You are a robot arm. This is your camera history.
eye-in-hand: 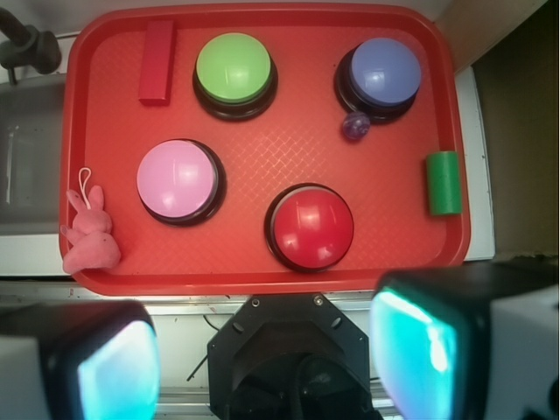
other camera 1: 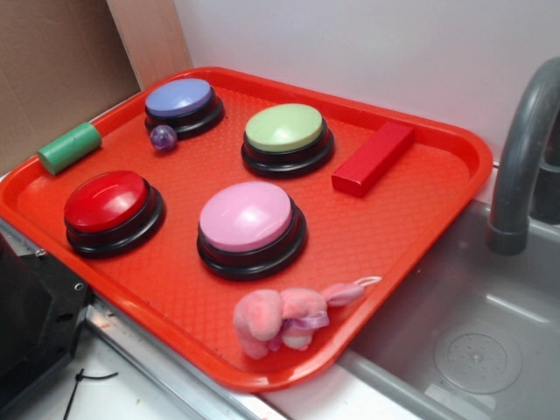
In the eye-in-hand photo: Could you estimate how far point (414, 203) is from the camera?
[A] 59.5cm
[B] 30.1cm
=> [B]
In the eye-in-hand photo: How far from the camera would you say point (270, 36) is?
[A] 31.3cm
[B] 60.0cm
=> [A]
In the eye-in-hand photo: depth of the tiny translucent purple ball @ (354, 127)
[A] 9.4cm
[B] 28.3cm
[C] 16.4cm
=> [B]
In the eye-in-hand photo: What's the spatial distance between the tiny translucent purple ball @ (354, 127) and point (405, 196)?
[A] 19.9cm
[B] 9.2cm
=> [B]
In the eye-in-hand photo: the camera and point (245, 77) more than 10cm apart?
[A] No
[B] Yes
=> [B]
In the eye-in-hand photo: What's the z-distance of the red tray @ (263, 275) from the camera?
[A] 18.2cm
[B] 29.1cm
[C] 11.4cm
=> [B]
